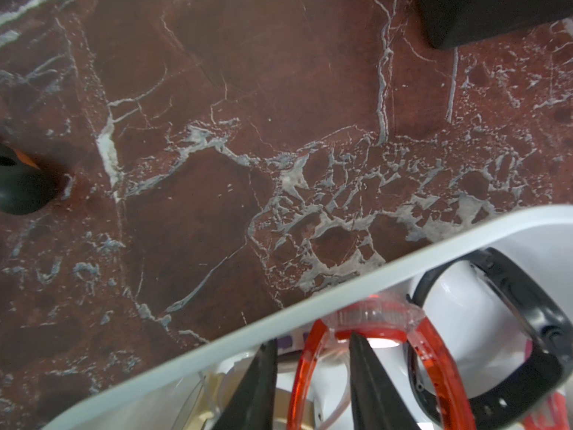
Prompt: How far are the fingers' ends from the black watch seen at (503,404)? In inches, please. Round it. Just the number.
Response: 4

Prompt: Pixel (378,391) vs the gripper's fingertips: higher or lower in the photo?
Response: lower

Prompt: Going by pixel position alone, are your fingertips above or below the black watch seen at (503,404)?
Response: above

